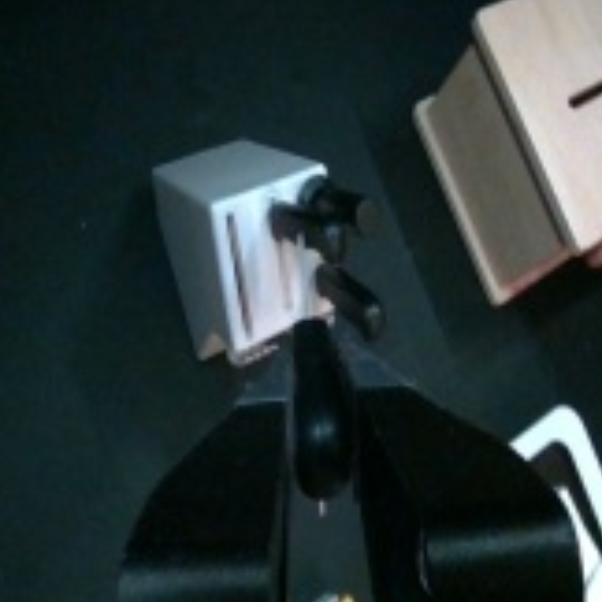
Query: Taking depth into account, what's the distance between the point at 596,496 and the point at 440,217? A rough figure will do. Tell me briefly.
Result: approx 20 cm
Query: Give a pixel on the table, and its distance along the optical axis in centimeters.
Result: 13,254, 41 cm
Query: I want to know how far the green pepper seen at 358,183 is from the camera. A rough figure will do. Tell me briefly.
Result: The camera can't see the green pepper from here.
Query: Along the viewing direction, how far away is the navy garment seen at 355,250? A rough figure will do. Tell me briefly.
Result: I don't see a navy garment.
Query: How far away from the viewer does the point at 46,507 sit? A rough figure will do. Tell me briefly.
Result: About 38 cm from the camera.
